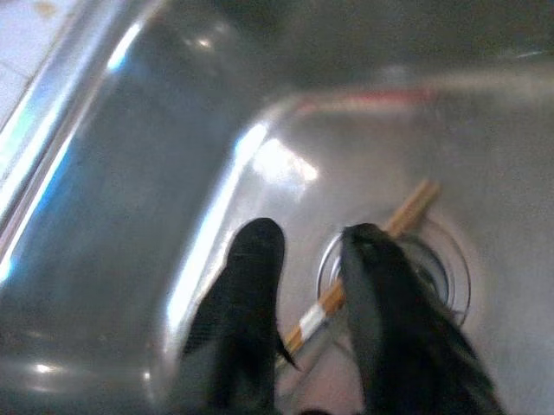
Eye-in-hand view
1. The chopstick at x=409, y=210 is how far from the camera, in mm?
Roughly 233 millimetres.
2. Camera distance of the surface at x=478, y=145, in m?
That's 0.223 metres.
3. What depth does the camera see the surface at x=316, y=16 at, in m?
0.236 metres from the camera.
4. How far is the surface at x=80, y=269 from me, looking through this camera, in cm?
25.5 centimetres, roughly.
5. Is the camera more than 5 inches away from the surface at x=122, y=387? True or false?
True.
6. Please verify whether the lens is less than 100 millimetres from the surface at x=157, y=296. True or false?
False.
